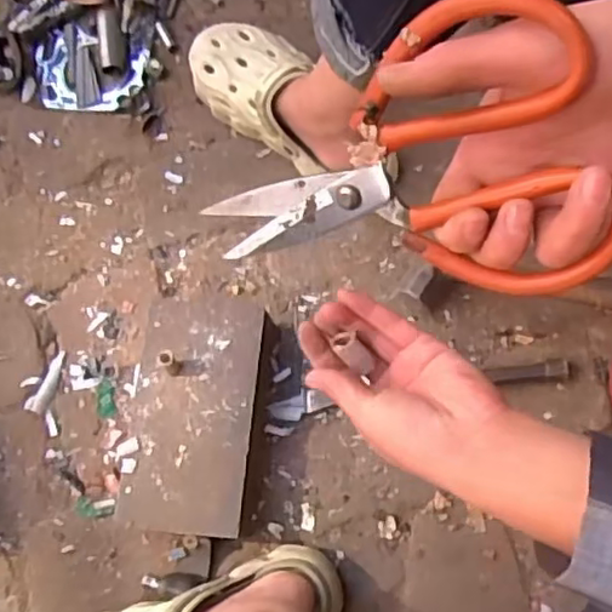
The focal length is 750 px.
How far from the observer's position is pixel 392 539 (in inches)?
28.86

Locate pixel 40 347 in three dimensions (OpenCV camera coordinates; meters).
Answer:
(-0.272, 0.043, 0.809)

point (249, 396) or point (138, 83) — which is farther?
point (138, 83)

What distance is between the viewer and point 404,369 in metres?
0.446

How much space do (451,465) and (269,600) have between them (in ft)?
1.028

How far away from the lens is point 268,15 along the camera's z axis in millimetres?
874

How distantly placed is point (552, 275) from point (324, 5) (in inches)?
14.93

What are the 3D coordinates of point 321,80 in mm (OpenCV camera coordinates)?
(16, -208, 694)

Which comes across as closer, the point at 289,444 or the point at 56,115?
the point at 289,444

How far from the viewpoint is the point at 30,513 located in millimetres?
774

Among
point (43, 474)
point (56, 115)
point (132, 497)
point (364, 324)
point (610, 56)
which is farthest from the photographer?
point (56, 115)

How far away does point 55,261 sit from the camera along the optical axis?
32.69 inches

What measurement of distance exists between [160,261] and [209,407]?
0.613ft

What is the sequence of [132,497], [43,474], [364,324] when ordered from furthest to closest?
[43,474] > [132,497] > [364,324]

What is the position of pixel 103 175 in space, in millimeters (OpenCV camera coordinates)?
(-219, -143, 849)

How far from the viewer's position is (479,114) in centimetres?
29.0

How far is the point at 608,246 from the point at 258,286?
536mm

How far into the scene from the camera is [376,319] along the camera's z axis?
45.0cm

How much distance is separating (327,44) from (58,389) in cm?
43.9

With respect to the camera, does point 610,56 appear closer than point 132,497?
Yes

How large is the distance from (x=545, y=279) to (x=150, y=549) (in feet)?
1.826

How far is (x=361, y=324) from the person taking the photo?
45.3 cm

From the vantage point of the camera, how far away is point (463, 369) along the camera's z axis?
16.31 inches
